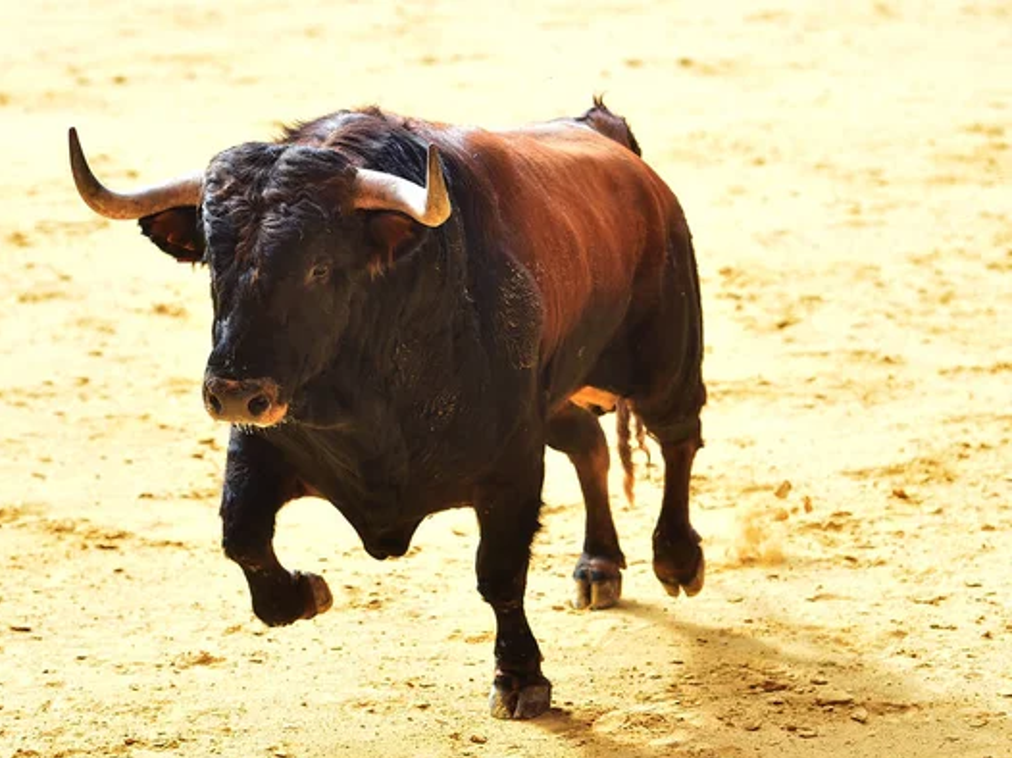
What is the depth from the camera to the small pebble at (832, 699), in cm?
1134.4
